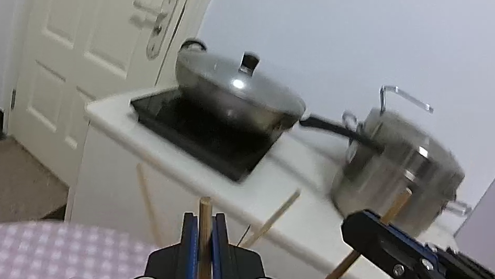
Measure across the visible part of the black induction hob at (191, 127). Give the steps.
Real size ≈ 28.1 cm
Endpoints: (133, 100), (259, 160)
Size in the image = √((259 − 133)² + (160 − 100)²) = 140 px
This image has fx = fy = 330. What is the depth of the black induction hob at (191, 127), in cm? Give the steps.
Distance = focal length × real size ÷ size in the image = 330 × 28.1 ÷ 140 = 66.2 cm
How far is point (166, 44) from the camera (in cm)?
105.7
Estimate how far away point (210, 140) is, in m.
0.632
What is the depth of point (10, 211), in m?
1.191
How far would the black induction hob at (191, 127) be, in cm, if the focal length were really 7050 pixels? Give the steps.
Distance = focal length × real size ÷ size in the image = 7050 × 28.1 ÷ 140 = 1415.0 cm
